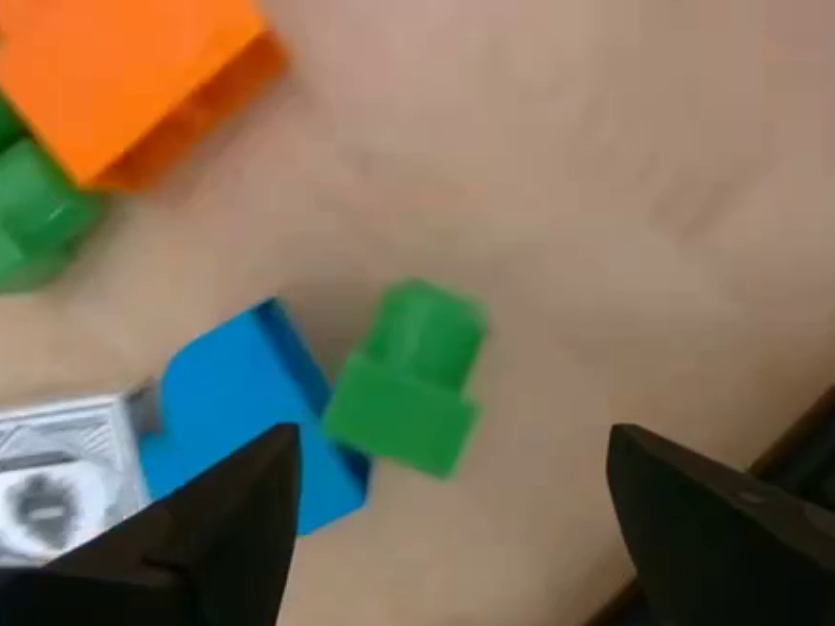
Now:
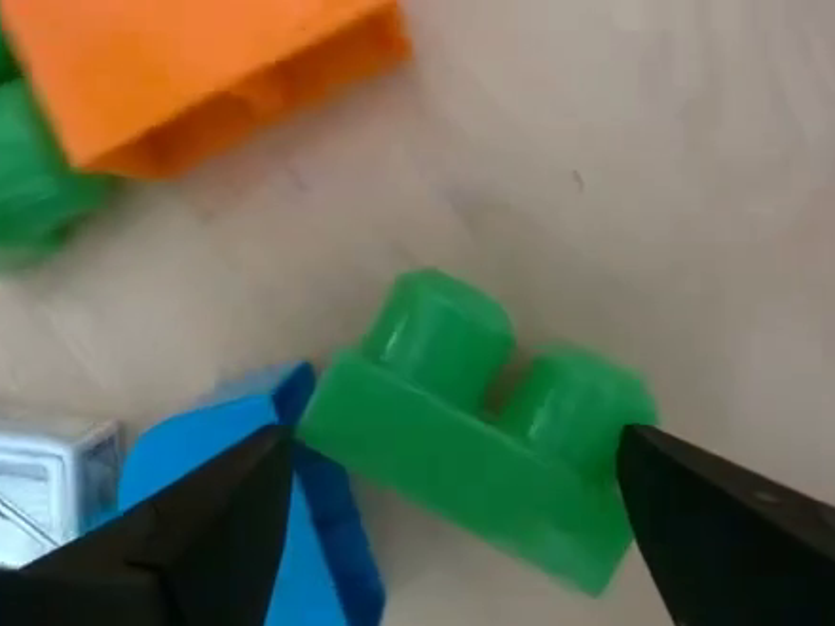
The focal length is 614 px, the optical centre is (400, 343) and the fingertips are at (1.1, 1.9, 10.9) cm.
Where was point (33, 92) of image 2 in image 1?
[36, 140]
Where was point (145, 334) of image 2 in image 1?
[151, 306]
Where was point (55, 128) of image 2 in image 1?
[59, 162]
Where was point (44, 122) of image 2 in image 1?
[50, 160]
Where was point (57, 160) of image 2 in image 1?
[65, 187]
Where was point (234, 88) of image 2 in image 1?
[175, 112]
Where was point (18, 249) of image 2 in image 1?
[46, 261]
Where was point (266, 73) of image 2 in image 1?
[194, 97]
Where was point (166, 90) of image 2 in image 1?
[129, 120]
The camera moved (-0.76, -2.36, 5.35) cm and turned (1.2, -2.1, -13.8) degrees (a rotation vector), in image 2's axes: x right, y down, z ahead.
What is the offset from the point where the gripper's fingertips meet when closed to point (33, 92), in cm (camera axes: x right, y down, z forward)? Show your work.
In image 1: (36, 140)
Lens distortion: small
With the camera's turn undone = (36, 140) rotated by (-1.2, 2.1, 13.8) degrees = (124, 82)
Shift in x = 124 − 33 = 91 px
Pixels from centre = 124 − 400 = -276 px
Depth = (focal length × move right − pixels from centre × move ahead) ÷ shift = (614 × (-0.76) − (-276) × 5.35) ÷ 91 = (-466.64 − (-1476.6)) ÷ 91 = 1009.96 ÷ 91 = 11.1 cm
Right of the camera = (x − centre x) × depth ÷ focal length = (33 − 400) × 11.1 ÷ 614 = -6.6 cm
Down from the camera = (y − centre y) × depth ÷ focal length = (92 − 343) × 11.1 ÷ 614 = -4.5 cm
From the fingertips = (right, down, depth) − fingertips = (-6.6, -4.5, 11.1) − (1.1, 1.9, 10.9) = (-7.7, -6.4, 0.2) cm
Between the fingers? no
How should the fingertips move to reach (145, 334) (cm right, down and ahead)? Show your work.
In image 1: (151, 306)
Lens distortion: small
With the camera's turn undone = (151, 306) rotated by (-1.2, 2.1, 13.8) degrees = (191, 264)
Shift in y = 264 − 334 = -70 px
Pixels from centre = 264 − 343 = -79 px
Depth = (focal length × move down − pixels from centre × move ahead) ÷ shift = (614 × (-2.36) − (-79) × 5.35) ÷ (-70) = (-1449.04 − (-422.65)) ÷ (-70) = -1026.39 ÷ (-70) = 14.7 cm
Right of the camera = (x − centre x) × depth ÷ focal length = (145 − 400) × 14.7 ÷ 614 = -6.1 cm
Down from the camera = (y − centre y) × depth ÷ focal length = (334 − 343) × 14.7 ÷ 614 = -0.2 cm
From the fingertips = (right, down, depth) − fingertips = (-6.1, -0.2, 14.7) − (1.1, 1.9, 10.9) = (-7.2, -2.1, 3.8) cm
Between the fingers? no
